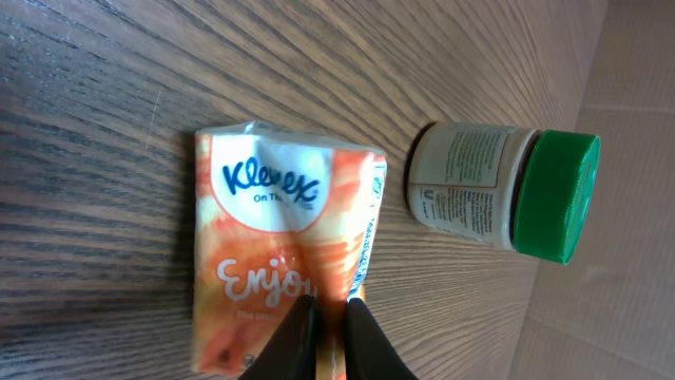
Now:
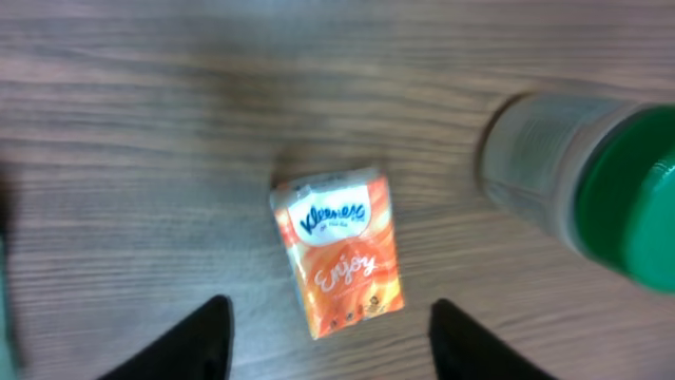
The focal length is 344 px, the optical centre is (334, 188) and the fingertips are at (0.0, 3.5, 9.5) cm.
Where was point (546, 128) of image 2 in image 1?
[478, 138]
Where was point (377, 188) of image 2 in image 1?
[349, 164]
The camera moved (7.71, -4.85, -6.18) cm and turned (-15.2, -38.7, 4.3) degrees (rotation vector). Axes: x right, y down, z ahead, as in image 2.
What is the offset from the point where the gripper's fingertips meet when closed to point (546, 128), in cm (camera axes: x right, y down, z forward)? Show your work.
In image 1: (478, 138)
Lens distortion: small
With the camera's turn undone = (478, 138) rotated by (15.2, 38.7, -4.3) degrees = (1024, -115)
Shift in x = 1024 − 546 = 478 px
Pixels from centre = 1024 − 334 = 690 px
Depth = (focal length × move right − pixels from centre × move ahead) / shift = (344 × 7.71 − 690 × (-6.18)) / 478 = (2652.24 − (-4264.2)) / 478 = 6916.44 / 478 = 14.5 cm
Right of the camera ≈ 9.1 cm
Down from the camera ≈ -2.6 cm
From the fingertips = (right, down, depth) − fingertips = (9.1, -2.6, 14.5) − (0.0, 3.5, 9.5) = (9.1, -6.1, 5.0) cm
Is that point where the fingertips would close? no
